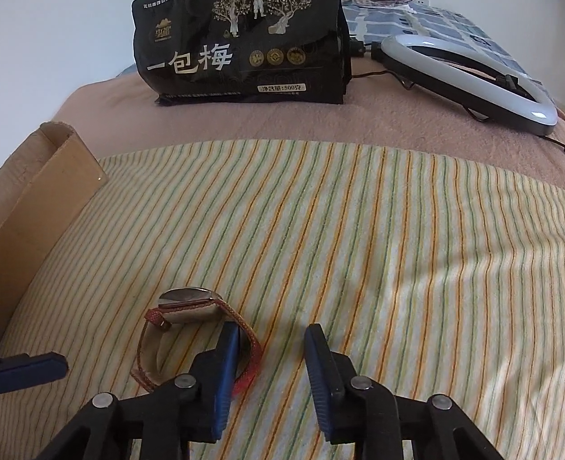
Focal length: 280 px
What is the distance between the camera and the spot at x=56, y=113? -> About 43.5 centimeters from the camera.
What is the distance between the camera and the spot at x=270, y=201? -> About 17.0 centimeters from the camera.
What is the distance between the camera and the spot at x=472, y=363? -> About 9.8 centimeters from the camera.
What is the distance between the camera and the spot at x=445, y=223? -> About 14.4 centimeters from the camera.
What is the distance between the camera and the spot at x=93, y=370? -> About 12.0 centimeters from the camera.
